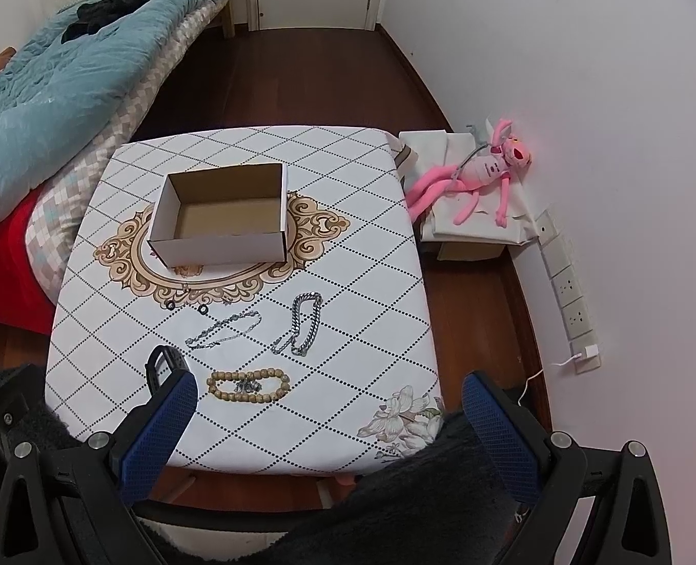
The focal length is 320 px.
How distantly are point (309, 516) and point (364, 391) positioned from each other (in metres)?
0.18

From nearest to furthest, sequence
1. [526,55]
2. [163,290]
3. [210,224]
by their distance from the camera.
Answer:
1. [163,290]
2. [210,224]
3. [526,55]

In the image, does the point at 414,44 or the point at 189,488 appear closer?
the point at 189,488

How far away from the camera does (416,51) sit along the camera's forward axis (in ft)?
4.33

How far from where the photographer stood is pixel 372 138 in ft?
1.78

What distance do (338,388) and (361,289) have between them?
13.0 centimetres

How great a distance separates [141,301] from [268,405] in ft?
0.73

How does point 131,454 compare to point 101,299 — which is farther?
point 101,299

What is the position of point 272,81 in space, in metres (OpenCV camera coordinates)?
(-0.363, -1.006, 1.318)

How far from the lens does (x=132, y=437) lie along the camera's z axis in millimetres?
63

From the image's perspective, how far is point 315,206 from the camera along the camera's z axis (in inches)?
18.08

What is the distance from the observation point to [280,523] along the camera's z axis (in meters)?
0.30

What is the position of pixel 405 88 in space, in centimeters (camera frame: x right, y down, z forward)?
(31.3, -101.3, 141.5)

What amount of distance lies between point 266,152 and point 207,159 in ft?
0.34

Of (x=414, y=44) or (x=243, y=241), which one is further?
(x=414, y=44)

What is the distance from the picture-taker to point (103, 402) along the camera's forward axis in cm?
29.5

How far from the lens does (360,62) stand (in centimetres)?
150.1

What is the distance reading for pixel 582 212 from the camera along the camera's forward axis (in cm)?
58.6

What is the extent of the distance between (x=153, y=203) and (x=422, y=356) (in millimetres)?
464

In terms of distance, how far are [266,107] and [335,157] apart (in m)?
0.96

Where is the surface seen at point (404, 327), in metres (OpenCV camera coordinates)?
(0.071, 0.056, 0.394)

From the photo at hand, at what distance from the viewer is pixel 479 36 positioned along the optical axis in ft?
2.59

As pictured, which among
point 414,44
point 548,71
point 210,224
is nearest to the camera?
point 210,224
